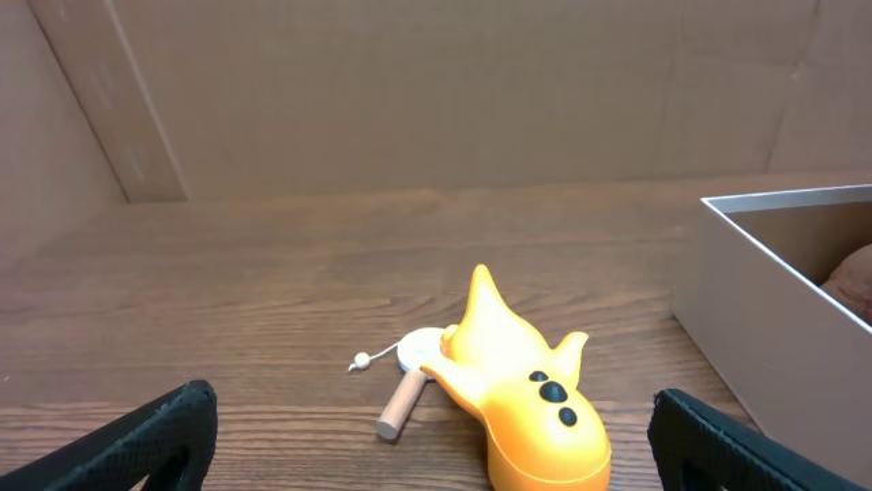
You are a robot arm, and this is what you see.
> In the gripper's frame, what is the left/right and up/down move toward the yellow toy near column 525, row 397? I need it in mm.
right 44 and down 93
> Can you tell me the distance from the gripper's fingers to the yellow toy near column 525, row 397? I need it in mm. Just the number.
140
